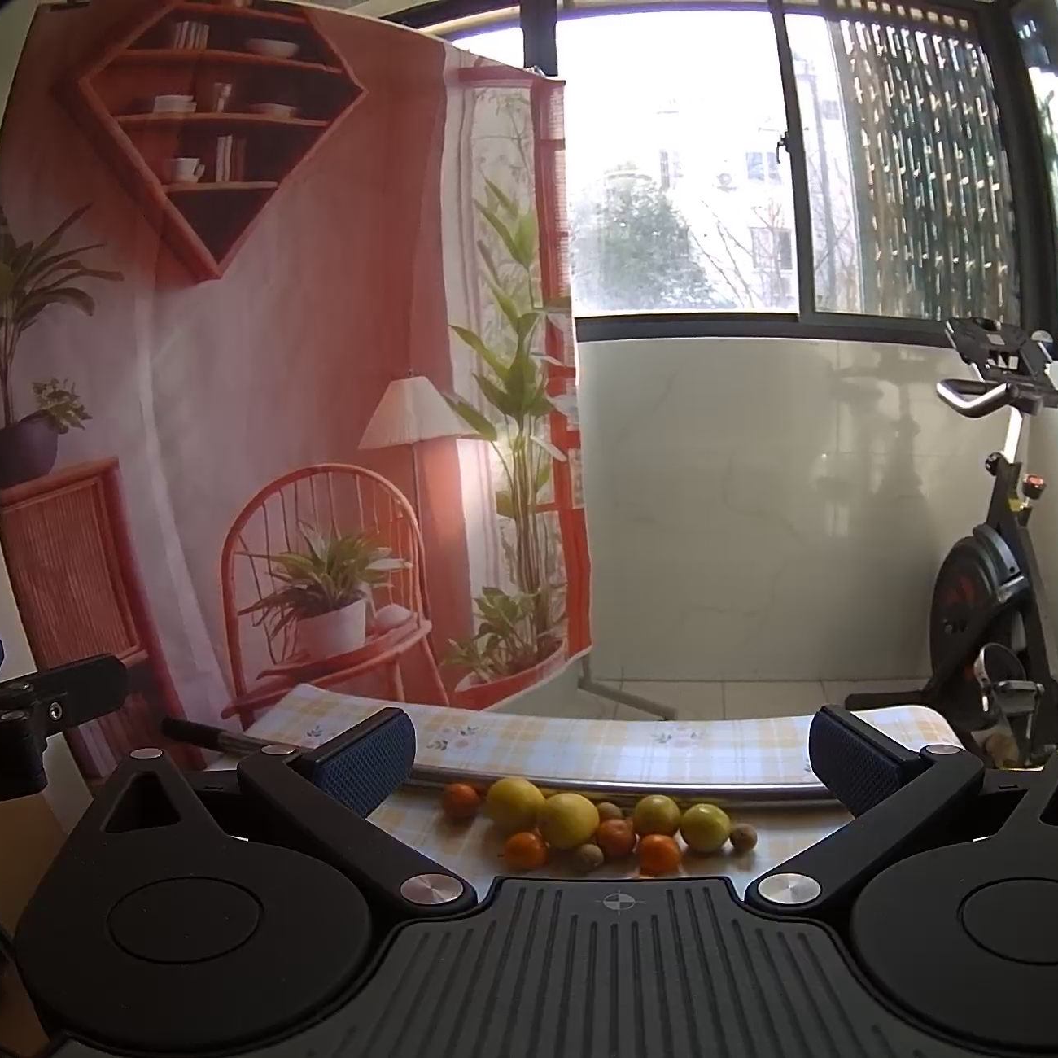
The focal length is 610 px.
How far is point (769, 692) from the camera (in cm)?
168.7
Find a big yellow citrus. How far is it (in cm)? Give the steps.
Pixel: (568, 820)
Opposite edges: (541, 808), (593, 835)
Apparent size = sqrt((593 - 541)^2 + (835 - 808)^2) = 59 px
Physical size: about 5.3 cm
Depth = focal length * physical size / apparent size = 610 * 5.3 / 59 = 54.8 cm
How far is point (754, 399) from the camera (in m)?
1.497
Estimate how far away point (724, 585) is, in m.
1.656
